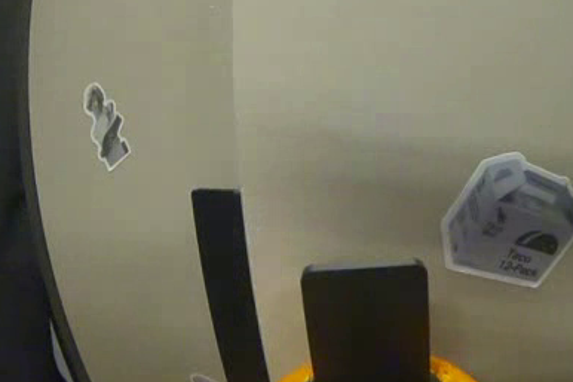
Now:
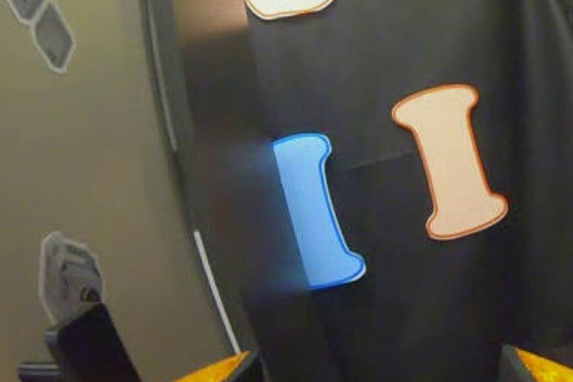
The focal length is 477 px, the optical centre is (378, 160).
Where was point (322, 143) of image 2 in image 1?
out of view
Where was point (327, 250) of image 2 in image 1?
out of view
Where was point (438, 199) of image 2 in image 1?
out of view
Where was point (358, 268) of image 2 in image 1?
out of view
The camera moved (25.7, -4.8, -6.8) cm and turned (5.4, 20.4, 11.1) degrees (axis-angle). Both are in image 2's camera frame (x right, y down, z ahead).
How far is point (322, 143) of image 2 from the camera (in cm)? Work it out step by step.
Same point in image 1: out of view, so can't triangulate
Depth ≈ 80.0 cm
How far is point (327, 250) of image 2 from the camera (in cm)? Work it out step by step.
Same point in image 1: out of view, so can't triangulate
Depth ≈ 79.1 cm
